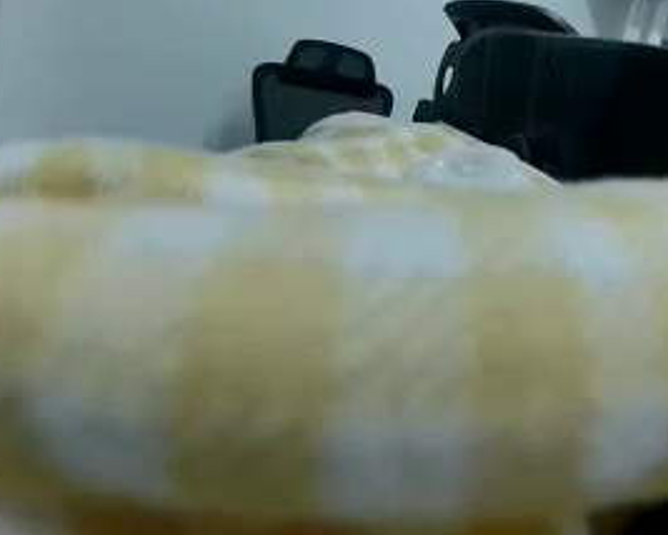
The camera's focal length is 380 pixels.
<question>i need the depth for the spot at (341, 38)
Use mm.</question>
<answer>1491 millimetres</answer>
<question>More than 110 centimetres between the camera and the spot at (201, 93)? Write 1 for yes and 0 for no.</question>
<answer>1</answer>
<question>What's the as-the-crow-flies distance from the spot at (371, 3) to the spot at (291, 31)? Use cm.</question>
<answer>38.2 centimetres</answer>
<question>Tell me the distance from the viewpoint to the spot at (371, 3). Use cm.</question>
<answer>143.4 centimetres</answer>
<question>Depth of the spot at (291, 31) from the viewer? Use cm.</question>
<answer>142.5 centimetres</answer>
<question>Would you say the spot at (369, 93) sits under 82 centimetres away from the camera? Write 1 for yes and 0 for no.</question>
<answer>0</answer>
